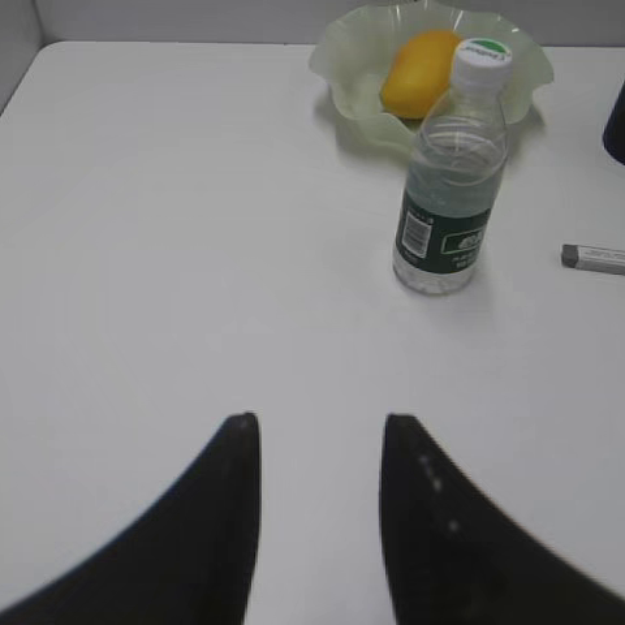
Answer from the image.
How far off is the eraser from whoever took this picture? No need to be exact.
18 in.
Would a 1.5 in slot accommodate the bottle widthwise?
Nope.
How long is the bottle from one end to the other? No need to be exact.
7 in.
